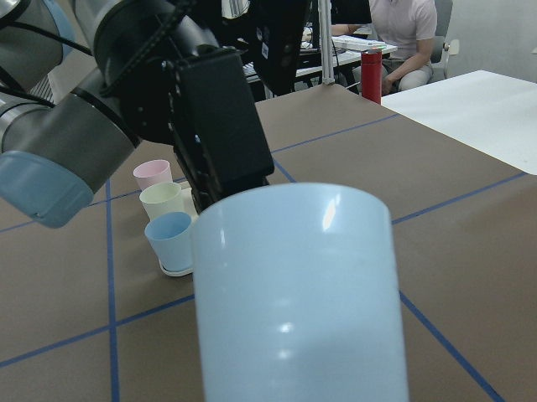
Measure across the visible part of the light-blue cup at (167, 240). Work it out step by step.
Actual size ≈ 10.3 cm
Edges: (167, 213), (168, 274)
Size in pixels = √((168 - 167)² + (274 - 213)²) = 61 px
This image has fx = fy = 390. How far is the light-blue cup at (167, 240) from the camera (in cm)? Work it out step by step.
Distance from the camera = focal length × actual size / size in pixels = 390 × 10.3 / 61 = 65.9 cm
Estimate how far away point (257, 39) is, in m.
0.30
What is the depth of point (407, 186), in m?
0.78
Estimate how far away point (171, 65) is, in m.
0.20
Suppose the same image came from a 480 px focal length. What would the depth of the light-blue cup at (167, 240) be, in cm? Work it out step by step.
Distance from the camera = focal length × actual size / size in pixels = 480 × 10.3 / 61 = 81.0 cm
